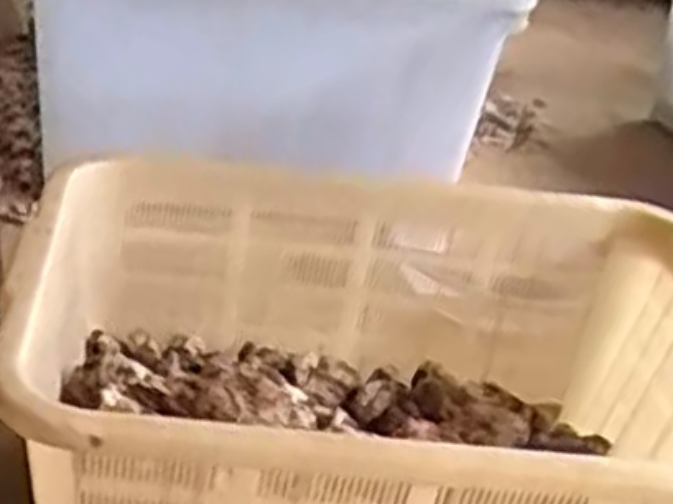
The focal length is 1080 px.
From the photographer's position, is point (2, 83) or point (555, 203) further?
point (2, 83)

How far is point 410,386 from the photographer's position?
1136 mm

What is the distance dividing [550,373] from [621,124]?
1.179 m

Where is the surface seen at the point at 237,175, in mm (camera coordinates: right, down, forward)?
(-94, -71, 1031)

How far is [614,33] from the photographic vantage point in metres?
2.210

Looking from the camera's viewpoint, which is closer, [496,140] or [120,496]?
[120,496]

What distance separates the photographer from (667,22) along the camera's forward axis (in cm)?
216.5

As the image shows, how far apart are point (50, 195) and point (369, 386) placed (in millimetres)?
365

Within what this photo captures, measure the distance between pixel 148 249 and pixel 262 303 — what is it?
0.134m

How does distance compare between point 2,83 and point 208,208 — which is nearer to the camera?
point 208,208

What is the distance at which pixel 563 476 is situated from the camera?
754 mm

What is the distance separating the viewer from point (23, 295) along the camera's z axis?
837mm

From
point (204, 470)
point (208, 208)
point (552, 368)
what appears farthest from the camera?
point (552, 368)

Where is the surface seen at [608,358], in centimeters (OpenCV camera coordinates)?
(27.3, 11.1, 115.5)

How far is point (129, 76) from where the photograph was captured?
170.1cm

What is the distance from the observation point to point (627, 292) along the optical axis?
1.121 metres

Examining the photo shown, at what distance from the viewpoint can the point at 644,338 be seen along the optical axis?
1106 mm

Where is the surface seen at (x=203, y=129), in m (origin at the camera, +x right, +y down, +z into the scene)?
(-0.200, -0.181, 1.631)

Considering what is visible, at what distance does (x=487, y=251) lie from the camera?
1142 millimetres

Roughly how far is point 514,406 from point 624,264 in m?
0.173

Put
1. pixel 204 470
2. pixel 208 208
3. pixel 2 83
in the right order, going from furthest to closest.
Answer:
pixel 2 83 > pixel 208 208 > pixel 204 470

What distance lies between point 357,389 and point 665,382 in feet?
0.952

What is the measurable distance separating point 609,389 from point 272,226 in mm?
385
